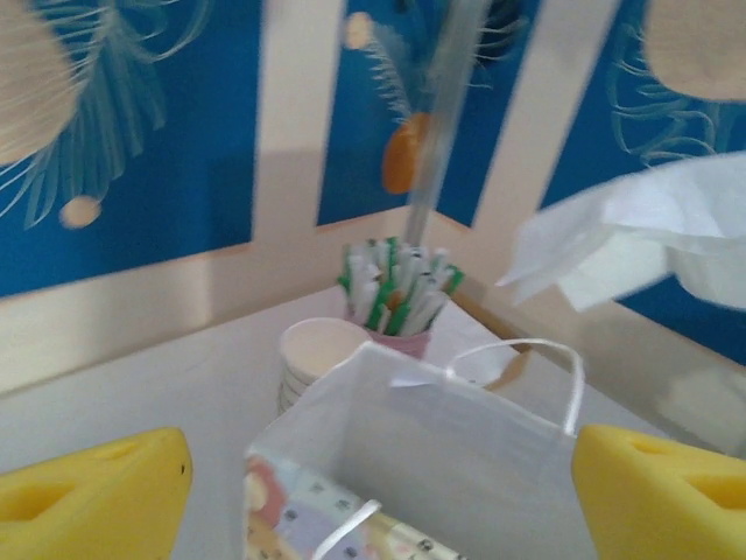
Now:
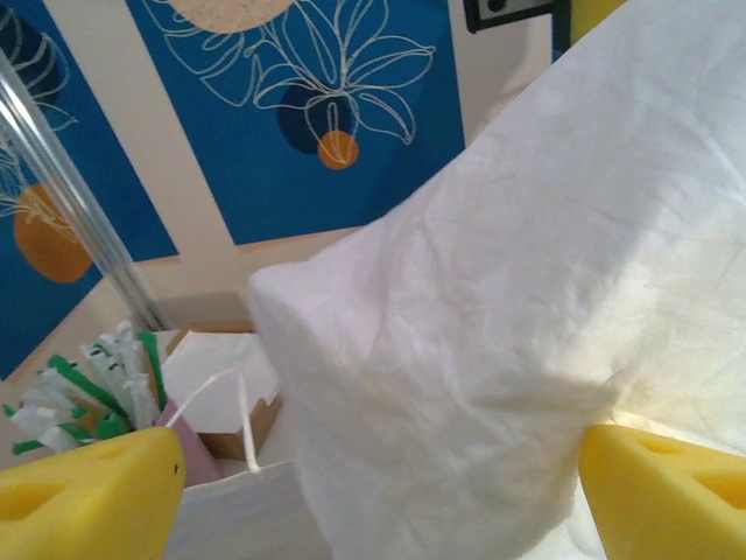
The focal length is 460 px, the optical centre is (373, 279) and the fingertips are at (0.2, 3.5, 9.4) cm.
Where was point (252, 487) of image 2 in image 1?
[546, 439]
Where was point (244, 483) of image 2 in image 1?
[545, 433]
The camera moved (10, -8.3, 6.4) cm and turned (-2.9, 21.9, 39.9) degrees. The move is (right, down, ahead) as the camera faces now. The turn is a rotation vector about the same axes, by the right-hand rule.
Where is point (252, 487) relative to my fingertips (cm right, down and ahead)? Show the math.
Match in image 1: (546, 439)
Lens distortion: small
With the camera's turn undone = (546, 439) rotated by (2.9, -21.9, -39.9) degrees = (422, 324)
Disparity in x = 422 − 252 = 170 px
Pixels from centre = 422 − 373 = 49 px
Depth = (focal length × move right − pixels from centre × move ahead) / disparity = (460 × 10 − 49 × 6.4) / 170 = (4600 − 313.6) / 170 = 4286.4 / 170 = 25.2 cm
Right of the camera = (x − centre x) × depth / focal length = (252 − 373) × 25.2 / 460 = -6.6 cm
Down from the camera = (y − centre y) × depth / focal length = (487 − 279) × 25.2 / 460 = 11.4 cm
Offset = (right, down, depth) − fingertips = (-6.6, 11.4, 25.2) − (0.2, 3.5, 9.4) = (-6.8, 7.9, 15.8) cm
Between the fingers? no
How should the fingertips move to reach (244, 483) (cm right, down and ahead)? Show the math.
Match in image 1: (545, 433)
Lens distortion: small
With the camera's turn undone = (545, 433) rotated by (2.9, -21.9, -39.9) degrees = (418, 321)
Disparity in x = 418 − 244 = 174 px
Pixels from centre = 418 − 373 = 45 px
Depth = (focal length × move right − pixels from centre × move ahead) / disparity = (460 × 10 − 45 × 6.4) / 174 = (4600 − 288) / 174 = 4312 / 174 = 24.8 cm
Right of the camera = (x − centre x) × depth / focal length = (244 − 373) × 24.8 / 460 = -7.0 cm
Down from the camera = (y − centre y) × depth / focal length = (483 − 279) × 24.8 / 460 = 11.0 cm
Offset = (right, down, depth) − fingertips = (-7.0, 11.0, 24.8) − (0.2, 3.5, 9.4) = (-7.2, 7.5, 15.4) cm
Between the fingers? no
